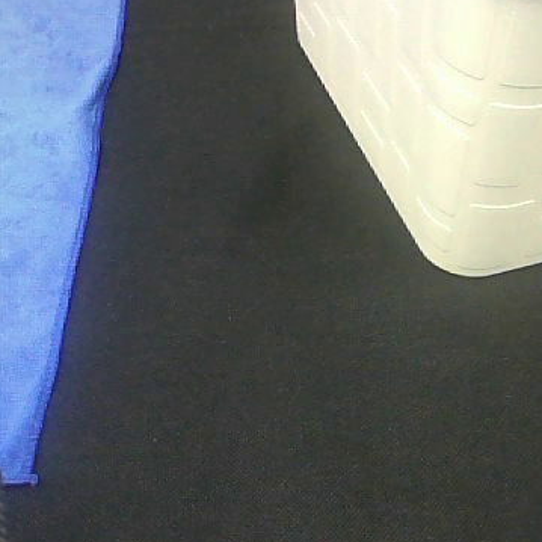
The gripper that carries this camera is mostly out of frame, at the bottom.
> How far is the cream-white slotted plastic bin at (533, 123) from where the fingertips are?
Around 280 millimeters.
